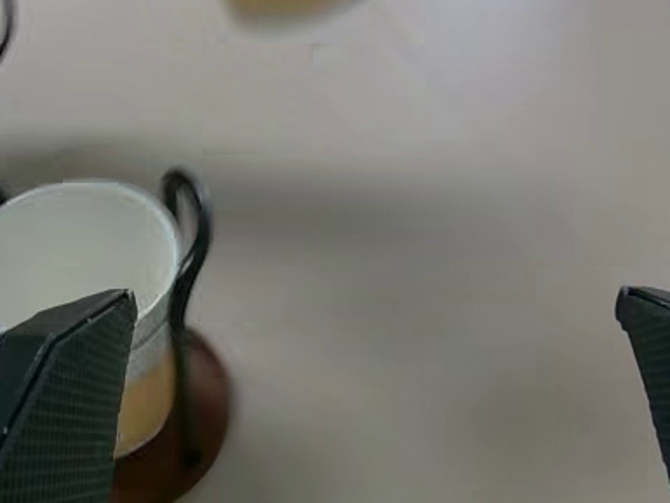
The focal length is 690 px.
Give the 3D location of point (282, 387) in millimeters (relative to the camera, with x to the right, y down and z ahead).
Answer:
(-25, 63, 322)

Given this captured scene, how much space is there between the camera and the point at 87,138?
0.414m

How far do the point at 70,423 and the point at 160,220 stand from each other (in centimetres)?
15.5

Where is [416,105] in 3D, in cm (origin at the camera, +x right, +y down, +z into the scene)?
(5.7, -10.2, 48.3)

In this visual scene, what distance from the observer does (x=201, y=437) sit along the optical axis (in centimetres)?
29.4

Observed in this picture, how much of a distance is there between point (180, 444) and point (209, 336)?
0.206 feet

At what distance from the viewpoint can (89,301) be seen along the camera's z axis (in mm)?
94

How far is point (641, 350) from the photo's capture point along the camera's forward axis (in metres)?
0.100

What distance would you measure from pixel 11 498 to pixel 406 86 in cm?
46.4

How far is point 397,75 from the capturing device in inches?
19.81

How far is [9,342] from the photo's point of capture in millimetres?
76

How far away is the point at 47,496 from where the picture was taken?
0.227 feet

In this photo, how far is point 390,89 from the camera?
1.615 ft

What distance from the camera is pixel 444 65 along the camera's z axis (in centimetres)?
52.2

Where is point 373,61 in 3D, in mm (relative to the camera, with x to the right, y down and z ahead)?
(28, -141, 511)
